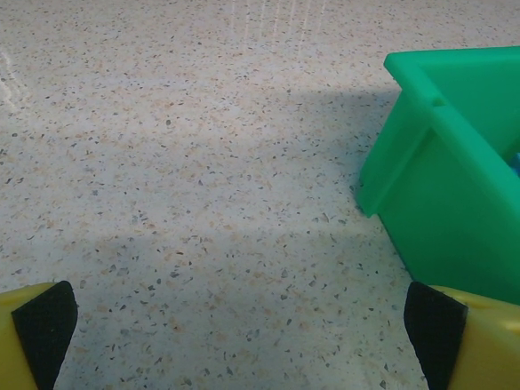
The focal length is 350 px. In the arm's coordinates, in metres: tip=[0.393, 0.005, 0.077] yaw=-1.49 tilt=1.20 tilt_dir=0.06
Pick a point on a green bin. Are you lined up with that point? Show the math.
Green bin: pixel (448, 195)
Spot straight below the gripper: (230, 364)
Offset right in the picture ≈ 0.082 m
Offset up in the picture ≈ 0.048 m
Picture right, in the arm's axes = (cos(yaw), sin(yaw)) = (cos(-1.49), sin(-1.49)) = (0.081, -0.997)
Picture up, in the arm's axes = (-sin(yaw), cos(yaw)) = (0.997, 0.081)
Move = offset right * picture right + offset up * picture up = 0.082 * (0.081, -0.997) + 0.048 * (0.997, 0.081) = (0.054, -0.078) m
Target = tip + move = (0.393, 0.005) + (0.054, -0.078) = (0.447, -0.073) m
Length of the move = sqrt(0.054^2 + (-0.078)^2) = 0.095 m
Lined up (within 0.02 m)? 0.095 >= 0.02, so no
